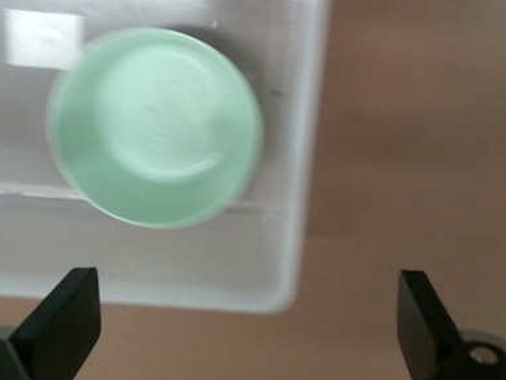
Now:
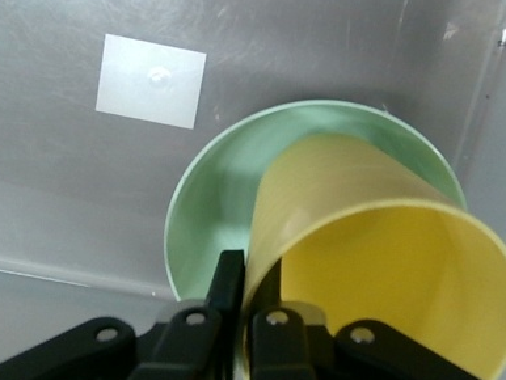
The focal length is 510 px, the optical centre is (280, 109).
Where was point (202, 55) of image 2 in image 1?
[76, 16]
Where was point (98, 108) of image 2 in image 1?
[10, 62]
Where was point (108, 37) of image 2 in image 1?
[9, 11]
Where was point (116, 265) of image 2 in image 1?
[42, 177]
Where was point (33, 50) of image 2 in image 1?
out of view
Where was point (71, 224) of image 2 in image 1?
[5, 150]
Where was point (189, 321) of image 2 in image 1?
on the gripper
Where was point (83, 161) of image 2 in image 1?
[6, 102]
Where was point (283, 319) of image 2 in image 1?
on the gripper
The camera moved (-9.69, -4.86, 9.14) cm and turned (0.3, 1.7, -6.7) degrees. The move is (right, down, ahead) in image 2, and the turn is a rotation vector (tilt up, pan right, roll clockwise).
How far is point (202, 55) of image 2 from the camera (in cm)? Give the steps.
In image 1: (76, 16)
Lens distortion: small
Corrected for the turn = (76, 16) rotated by (-0.3, -1.7, 6.7) degrees = (71, -7)
Parallax in x = 71 - 202 = -131 px
Pixels from centre = 71 - 280 = -209 px
Depth = (focal length * move right - pixels from centre * move ahead) / parallax = (510 * (-9.69) - (-209) * 9.14) / (-131) = (-4941.9 - (-1910.26)) / (-131) = -3031.64 / (-131) = 23.1 cm
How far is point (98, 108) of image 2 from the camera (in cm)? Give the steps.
In image 1: (10, 62)
Lens distortion: small
Corrected for the turn = (10, 62) rotated by (-0.3, -1.7, 6.7) degrees = (-2, 31)
Parallax in x = -2 - 98 = -100 px
Pixels from centre = -2 - 280 = -282 px
Depth = (focal length * move right - pixels from centre * move ahead) / parallax = (510 * (-9.69) - (-282) * 9.14) / (-100) = (-4941.9 - (-2577.48)) / (-100) = -2364.42 / (-100) = 23.6 cm
